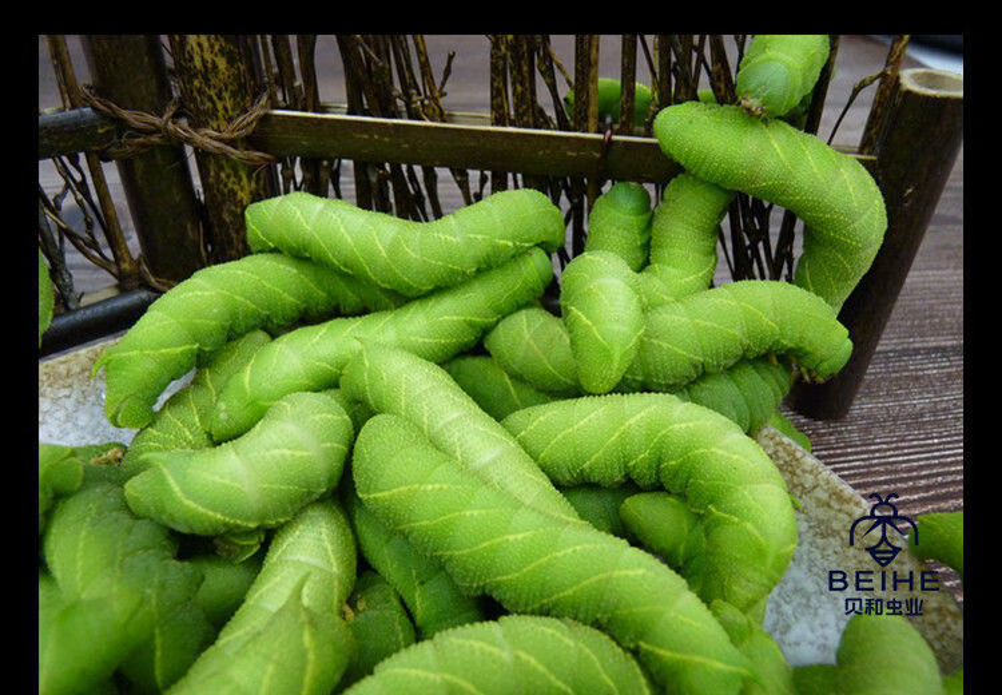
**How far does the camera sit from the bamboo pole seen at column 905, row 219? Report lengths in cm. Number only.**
18.6

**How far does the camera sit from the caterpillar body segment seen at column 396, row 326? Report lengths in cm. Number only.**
17.0

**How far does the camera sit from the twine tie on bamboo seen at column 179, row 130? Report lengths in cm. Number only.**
19.1

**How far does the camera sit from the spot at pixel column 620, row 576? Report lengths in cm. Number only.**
12.6

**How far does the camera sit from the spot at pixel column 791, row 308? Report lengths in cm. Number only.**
16.4

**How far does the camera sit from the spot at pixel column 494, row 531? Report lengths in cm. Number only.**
13.1

